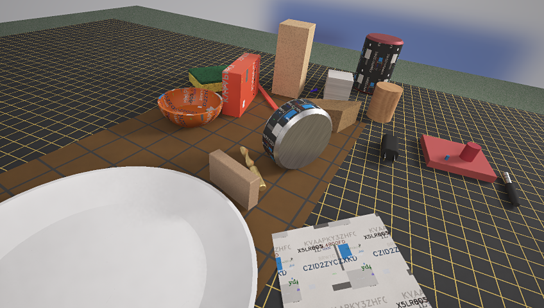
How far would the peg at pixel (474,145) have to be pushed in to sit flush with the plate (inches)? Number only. 0.9
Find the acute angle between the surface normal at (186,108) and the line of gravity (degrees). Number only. 2
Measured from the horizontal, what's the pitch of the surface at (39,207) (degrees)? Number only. 20
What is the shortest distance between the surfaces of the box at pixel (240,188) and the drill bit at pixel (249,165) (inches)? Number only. 0.5
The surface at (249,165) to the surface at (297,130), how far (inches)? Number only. 3.0
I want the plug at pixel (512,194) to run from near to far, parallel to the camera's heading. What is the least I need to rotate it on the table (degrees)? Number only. 22
